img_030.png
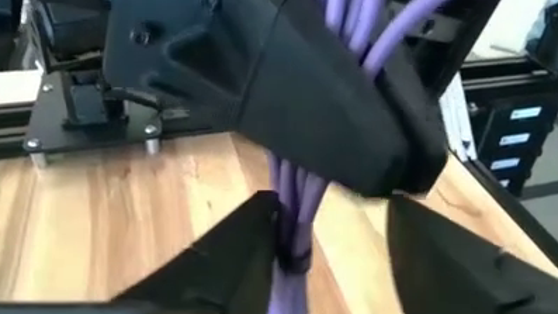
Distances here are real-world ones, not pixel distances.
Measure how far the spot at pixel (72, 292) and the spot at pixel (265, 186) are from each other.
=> Straight-line distance, the spot at pixel (72, 292) to the spot at pixel (265, 186): 0.184 m.
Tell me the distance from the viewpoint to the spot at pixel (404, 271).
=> The camera is separated from the spot at pixel (404, 271) by 0.093 m.
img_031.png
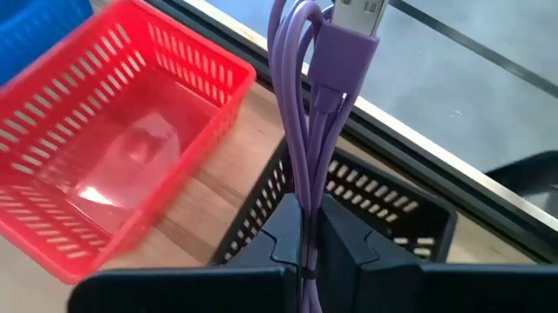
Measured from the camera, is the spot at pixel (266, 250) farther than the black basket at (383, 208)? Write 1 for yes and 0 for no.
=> 0
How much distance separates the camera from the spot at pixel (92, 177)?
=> Looking through the camera, the spot at pixel (92, 177) is about 0.198 m away.
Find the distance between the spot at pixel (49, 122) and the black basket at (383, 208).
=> The actual distance between the spot at pixel (49, 122) and the black basket at (383, 208) is close to 0.229 m.
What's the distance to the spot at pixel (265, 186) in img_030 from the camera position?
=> The distance from the camera to the spot at pixel (265, 186) in img_030 is 0.440 m.
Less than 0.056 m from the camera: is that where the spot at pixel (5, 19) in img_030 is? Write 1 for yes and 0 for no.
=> 0
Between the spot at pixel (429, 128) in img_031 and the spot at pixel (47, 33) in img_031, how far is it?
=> A string stretched from the spot at pixel (47, 33) in img_031 to the spot at pixel (429, 128) in img_031 would measure 1.285 m.
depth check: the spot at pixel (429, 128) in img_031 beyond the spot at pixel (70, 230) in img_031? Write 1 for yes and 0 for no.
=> 1
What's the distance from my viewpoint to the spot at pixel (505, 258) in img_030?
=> The estimated depth of the spot at pixel (505, 258) in img_030 from the camera is 0.071 m.
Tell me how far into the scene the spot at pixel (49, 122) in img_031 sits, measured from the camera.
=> The spot at pixel (49, 122) in img_031 appears at a camera distance of 0.184 m.
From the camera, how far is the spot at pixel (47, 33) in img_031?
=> The distance between the camera and the spot at pixel (47, 33) in img_031 comes out to 0.200 m.
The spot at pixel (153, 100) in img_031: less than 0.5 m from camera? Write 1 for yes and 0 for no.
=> 1
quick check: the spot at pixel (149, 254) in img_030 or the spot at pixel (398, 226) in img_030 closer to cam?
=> Comparing the spot at pixel (149, 254) in img_030 with the spot at pixel (398, 226) in img_030, the nearer to the camera is the spot at pixel (398, 226) in img_030.
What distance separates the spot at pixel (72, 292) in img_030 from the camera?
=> The distance from the camera to the spot at pixel (72, 292) in img_030 is 0.340 m.
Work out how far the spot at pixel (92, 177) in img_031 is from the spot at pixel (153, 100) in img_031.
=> Measured in 3D, the distance from the spot at pixel (92, 177) in img_031 to the spot at pixel (153, 100) in img_031 is 0.072 m.
